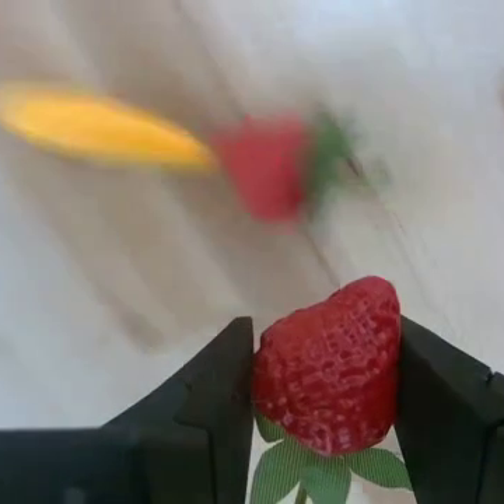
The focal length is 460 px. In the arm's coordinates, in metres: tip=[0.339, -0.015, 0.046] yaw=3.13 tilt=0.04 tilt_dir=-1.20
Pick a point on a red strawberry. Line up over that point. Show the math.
Red strawberry: at (324, 385)
Going straight down, the gripper lands at: (317, 332)
Gap right in the picture ≈ 0.000 m
Gap up in the picture ≈ 0.003 m
Picture right, in the arm's axes = (cos(yaw), sin(yaw)) = (cos(3.13), sin(3.13)) = (-1.000, 0.012)
Picture up, in the arm's axes = (-sin(yaw), cos(yaw)) = (-0.012, -1.000)
Move = gap right · picture right + gap up · picture up = 0.000 · (-1.000, 0.012) + 0.003 · (-0.012, -1.000) = (0.000, -0.003) m
New position = tip + move = (0.339, -0.015) + (0.000, -0.003) = (0.339, -0.018) m
Distance to move = √(0.000² + (-0.003)²) = 0.003 m
Lined up before moving (within 0.02 m)? 0.003 < 0.02, so yes
